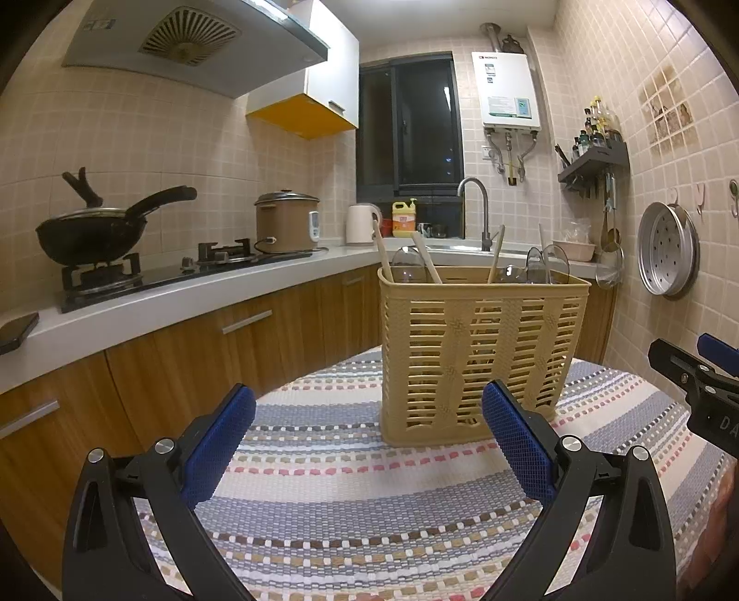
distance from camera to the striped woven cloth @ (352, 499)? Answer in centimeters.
approximately 17.9 cm
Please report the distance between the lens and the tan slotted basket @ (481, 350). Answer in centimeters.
approximately 20.5 cm
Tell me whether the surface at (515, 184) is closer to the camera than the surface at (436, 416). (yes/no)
no
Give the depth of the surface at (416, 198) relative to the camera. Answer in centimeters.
approximately 167.0 cm
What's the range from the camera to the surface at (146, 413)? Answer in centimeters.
approximately 32.4 cm
